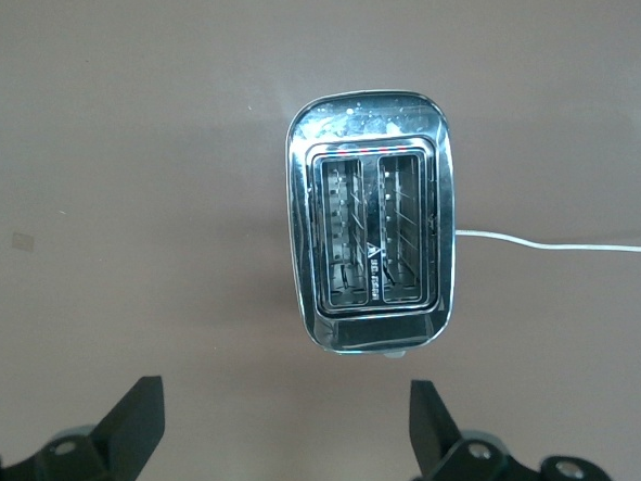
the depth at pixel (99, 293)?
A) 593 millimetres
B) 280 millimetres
A
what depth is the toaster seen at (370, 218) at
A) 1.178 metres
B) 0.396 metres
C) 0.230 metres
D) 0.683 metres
B
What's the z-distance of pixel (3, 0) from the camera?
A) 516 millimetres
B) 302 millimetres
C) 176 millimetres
A
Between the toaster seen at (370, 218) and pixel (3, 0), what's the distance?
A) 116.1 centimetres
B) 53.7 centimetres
B
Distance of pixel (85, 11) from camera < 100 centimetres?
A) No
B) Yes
B
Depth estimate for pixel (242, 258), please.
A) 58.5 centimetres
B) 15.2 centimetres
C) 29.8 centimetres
A
